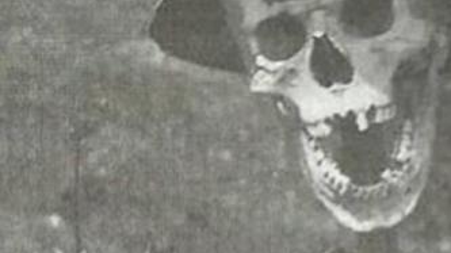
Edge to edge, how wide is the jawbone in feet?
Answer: 0.4 feet.
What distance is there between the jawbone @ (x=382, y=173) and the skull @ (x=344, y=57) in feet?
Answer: 0.3 feet.
